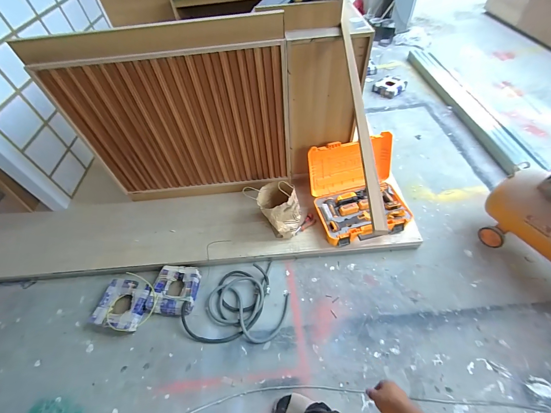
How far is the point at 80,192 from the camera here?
2047 mm

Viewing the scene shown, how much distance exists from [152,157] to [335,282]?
1.369 m

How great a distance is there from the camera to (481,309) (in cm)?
138.1

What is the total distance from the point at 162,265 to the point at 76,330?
56.5cm

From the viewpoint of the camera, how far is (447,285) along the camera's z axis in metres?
1.469

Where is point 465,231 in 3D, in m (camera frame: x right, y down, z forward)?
(1.188, 0.157, 1.618)

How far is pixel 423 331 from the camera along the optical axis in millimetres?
1360

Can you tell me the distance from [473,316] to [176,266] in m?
1.704

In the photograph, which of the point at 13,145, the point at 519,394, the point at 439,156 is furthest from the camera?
the point at 439,156

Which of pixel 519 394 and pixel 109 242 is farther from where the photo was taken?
pixel 109 242

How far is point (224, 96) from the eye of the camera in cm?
135.7

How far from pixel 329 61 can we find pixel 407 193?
1073mm

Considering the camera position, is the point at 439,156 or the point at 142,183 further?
the point at 439,156

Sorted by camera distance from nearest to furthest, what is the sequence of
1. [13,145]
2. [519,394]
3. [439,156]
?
[519,394] → [13,145] → [439,156]

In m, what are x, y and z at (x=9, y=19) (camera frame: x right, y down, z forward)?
(-1.748, -1.228, 1.705)

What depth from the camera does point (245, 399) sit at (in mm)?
1215

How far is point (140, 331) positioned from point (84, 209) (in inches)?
41.98

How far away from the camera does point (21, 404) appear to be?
128.1 centimetres

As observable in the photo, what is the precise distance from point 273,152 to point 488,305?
147.0cm

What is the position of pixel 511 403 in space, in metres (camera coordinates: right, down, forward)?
(1.054, 0.881, 1.159)

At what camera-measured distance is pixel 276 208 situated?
4.822ft

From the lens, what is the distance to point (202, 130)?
150.7cm

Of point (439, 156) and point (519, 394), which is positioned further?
point (439, 156)
